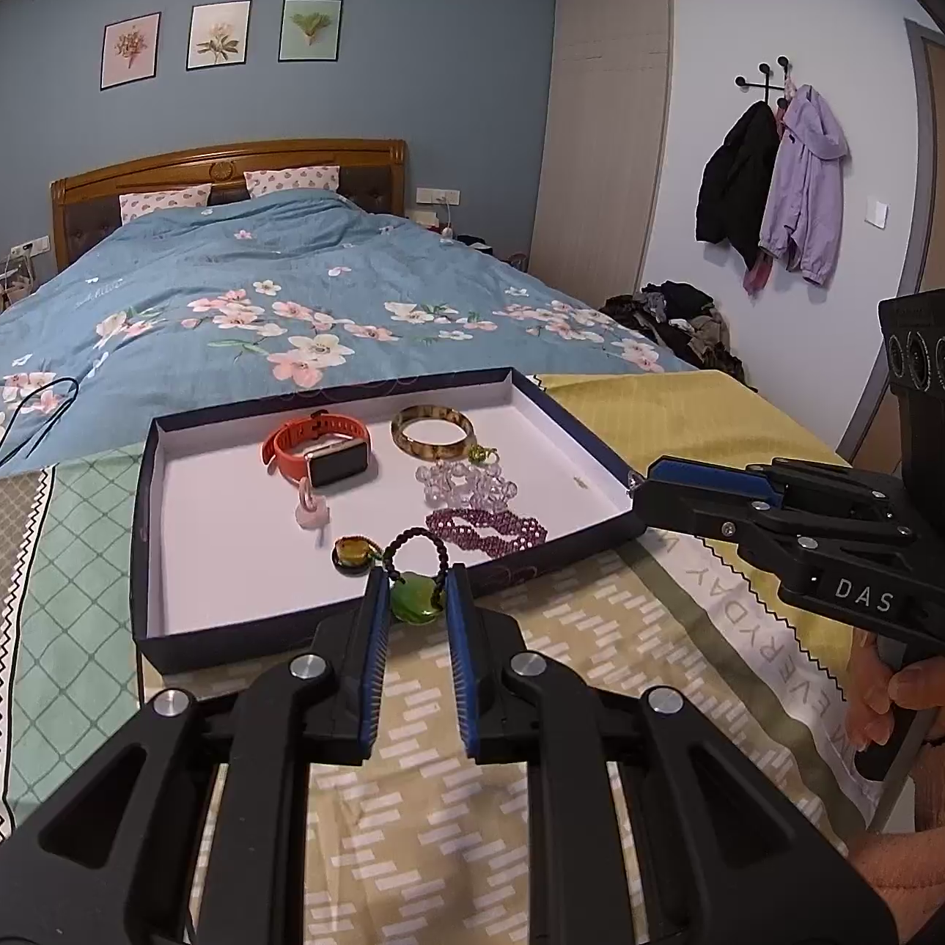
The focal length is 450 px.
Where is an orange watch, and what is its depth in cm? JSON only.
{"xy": [330, 463], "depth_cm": 28.0}
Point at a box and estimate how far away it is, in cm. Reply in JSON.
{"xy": [228, 582], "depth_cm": 22.0}
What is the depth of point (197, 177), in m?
1.61
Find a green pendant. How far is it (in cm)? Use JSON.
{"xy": [411, 599], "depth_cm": 12.5}
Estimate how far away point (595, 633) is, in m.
0.21
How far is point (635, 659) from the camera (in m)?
0.20
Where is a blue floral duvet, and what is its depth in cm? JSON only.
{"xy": [285, 291], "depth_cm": 86.6}
